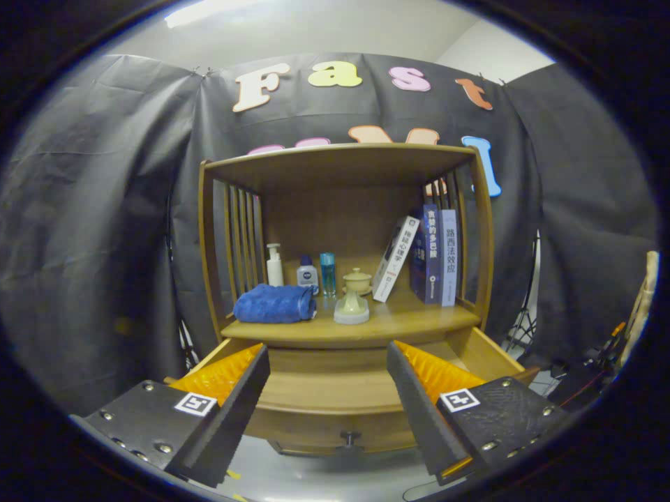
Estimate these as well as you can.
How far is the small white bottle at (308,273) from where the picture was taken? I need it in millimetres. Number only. 649
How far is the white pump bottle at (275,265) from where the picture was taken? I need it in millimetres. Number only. 640
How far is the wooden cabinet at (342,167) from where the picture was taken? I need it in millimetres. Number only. 472
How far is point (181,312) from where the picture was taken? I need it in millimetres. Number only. 677
